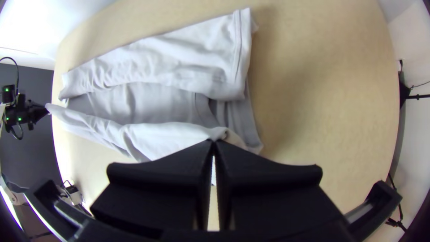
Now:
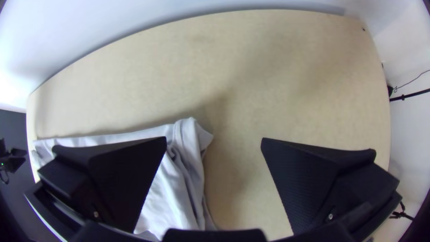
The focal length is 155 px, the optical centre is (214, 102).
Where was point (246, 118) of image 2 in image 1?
[281, 21]
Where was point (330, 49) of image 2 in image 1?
out of view
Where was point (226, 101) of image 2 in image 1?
[268, 10]
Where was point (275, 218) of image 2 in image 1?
[305, 111]
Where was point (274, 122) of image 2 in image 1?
[301, 27]
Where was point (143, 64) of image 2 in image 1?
out of view
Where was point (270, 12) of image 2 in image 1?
out of view
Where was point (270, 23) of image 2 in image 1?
out of view
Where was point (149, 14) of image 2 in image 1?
out of view
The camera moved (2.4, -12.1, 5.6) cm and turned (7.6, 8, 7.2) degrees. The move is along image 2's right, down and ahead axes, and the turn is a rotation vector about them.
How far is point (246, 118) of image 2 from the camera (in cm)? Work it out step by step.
Same point in image 1: (281, 21)
Lens distortion: too large to triangulate
Estimated depth ~ 16.2 cm
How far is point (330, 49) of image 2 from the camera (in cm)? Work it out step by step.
Same point in image 1: out of view, so can't triangulate
Estimated depth ~ 15.8 cm
